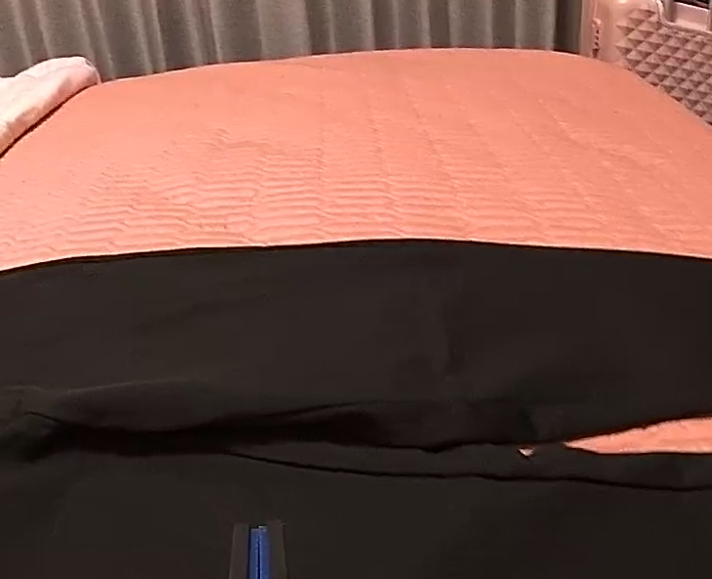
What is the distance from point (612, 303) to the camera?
43.9 centimetres

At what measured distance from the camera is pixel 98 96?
1.079 m

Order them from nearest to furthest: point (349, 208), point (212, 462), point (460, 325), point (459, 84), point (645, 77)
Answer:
point (212, 462)
point (460, 325)
point (349, 208)
point (459, 84)
point (645, 77)

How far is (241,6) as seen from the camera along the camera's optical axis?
1.505m

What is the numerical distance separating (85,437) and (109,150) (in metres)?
0.581

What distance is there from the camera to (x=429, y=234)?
1.762 ft

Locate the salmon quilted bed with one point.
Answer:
(358, 148)

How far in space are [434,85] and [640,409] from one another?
726mm

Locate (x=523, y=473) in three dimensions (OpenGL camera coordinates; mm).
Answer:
(92, -95, -307)

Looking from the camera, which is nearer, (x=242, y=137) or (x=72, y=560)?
(x=72, y=560)

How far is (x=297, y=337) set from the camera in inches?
15.77

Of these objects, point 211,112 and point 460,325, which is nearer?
point 460,325

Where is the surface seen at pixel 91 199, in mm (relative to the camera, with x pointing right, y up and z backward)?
(-299, 113, -652)

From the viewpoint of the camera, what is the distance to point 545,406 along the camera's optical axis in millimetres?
350

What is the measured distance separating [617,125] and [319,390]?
2.291ft

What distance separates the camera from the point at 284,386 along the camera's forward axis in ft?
1.139

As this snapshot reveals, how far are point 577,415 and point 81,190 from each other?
60.2 cm

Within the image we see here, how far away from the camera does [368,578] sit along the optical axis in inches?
10.19
